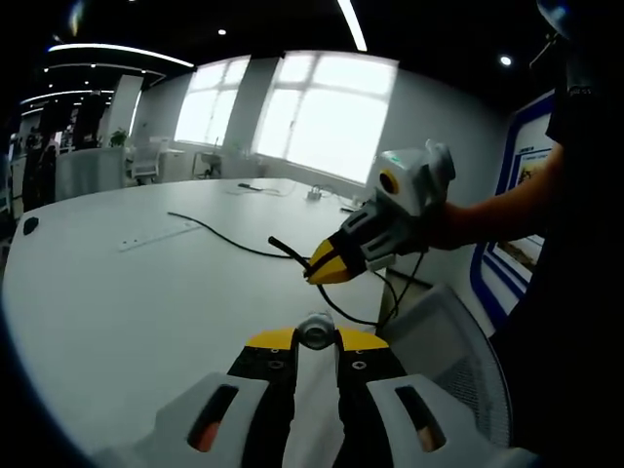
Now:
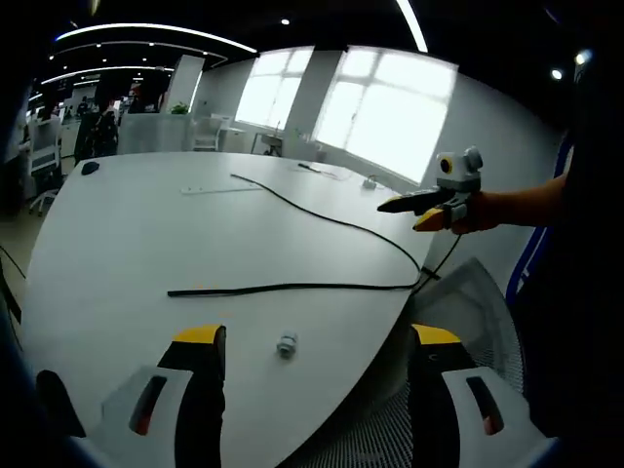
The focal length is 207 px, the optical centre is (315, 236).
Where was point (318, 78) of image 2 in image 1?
[255, 88]
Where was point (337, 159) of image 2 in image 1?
[279, 170]
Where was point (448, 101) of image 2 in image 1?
[388, 98]
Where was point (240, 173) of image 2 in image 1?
[178, 209]
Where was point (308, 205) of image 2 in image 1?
[250, 238]
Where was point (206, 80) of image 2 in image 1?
[145, 100]
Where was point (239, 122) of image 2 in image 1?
[178, 142]
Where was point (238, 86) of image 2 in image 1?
[176, 104]
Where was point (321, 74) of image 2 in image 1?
[257, 83]
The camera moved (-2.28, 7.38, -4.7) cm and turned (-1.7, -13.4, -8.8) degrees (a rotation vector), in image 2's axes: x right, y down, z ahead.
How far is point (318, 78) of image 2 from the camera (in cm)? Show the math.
In image 1: (255, 88)
Lens distortion: too large to triangulate
Estimated depth ≈ 272.9 cm
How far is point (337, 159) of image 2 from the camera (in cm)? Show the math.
In image 1: (279, 170)
Lens distortion: small
With the camera's turn undone = (279, 170) rotated by (1.7, 13.4, 8.8) degrees = (338, 163)
Shift in y = 163 - 159 = 4 px, too small to triangulate
Estimated depth ≈ 284.5 cm
